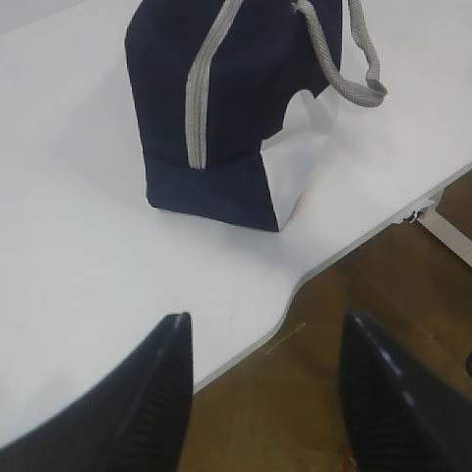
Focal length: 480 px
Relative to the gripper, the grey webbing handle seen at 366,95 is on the right.
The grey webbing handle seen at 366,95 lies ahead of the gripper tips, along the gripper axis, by 12.2 inches.
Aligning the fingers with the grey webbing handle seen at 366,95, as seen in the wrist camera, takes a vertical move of 1.0 inches up.
